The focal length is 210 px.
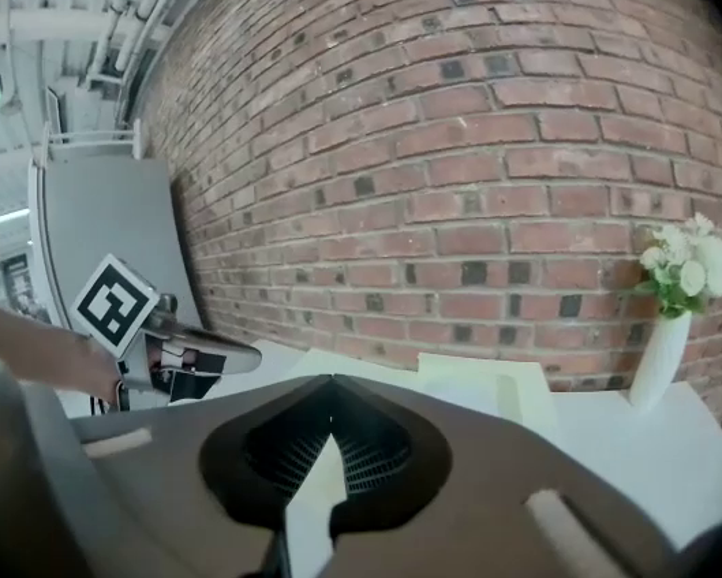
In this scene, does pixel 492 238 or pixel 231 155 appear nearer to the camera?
pixel 492 238

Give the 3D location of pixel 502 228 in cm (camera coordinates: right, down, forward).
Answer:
(23.5, -9.5, 30.3)

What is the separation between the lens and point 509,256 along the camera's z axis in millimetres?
311

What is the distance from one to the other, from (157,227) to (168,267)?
167 millimetres

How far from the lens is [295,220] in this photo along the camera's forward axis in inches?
18.13

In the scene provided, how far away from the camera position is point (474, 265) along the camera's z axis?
34.1 centimetres

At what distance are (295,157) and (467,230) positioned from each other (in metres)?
0.391

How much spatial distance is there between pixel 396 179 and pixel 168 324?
395 mm

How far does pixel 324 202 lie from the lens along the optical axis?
16.35 inches

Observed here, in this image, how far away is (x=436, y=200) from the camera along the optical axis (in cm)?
33.1

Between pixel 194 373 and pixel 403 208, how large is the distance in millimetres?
389

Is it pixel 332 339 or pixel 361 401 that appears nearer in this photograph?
pixel 361 401

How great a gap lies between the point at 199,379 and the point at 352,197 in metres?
0.388

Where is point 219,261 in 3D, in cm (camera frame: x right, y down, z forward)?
(-52.7, -9.9, 66.0)

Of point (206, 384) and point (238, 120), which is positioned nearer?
point (206, 384)

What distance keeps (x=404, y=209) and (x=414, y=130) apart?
14.2 centimetres

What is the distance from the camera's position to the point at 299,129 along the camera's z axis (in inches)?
14.78

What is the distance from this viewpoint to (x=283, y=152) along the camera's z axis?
412mm

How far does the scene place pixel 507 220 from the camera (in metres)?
0.296

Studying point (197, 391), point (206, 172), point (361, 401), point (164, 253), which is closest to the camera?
point (361, 401)

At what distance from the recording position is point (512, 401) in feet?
0.964

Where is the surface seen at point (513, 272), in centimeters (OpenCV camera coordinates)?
(26.2, -2.5, 31.6)

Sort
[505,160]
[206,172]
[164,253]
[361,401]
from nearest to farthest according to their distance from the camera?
[361,401], [505,160], [206,172], [164,253]
